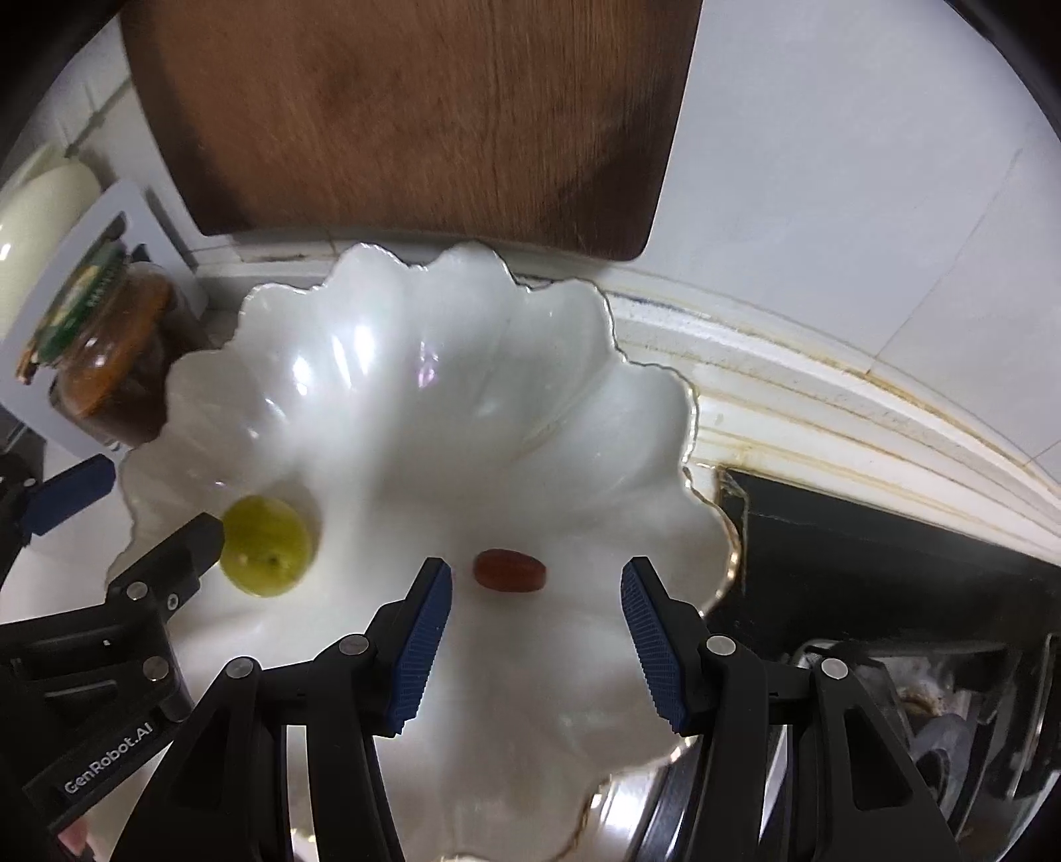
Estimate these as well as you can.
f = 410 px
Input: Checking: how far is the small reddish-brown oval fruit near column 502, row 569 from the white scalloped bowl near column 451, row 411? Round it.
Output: ~0.09 m
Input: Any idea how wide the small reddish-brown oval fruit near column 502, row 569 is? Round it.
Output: ~0.02 m
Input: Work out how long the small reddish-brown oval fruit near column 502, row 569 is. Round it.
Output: ~0.03 m
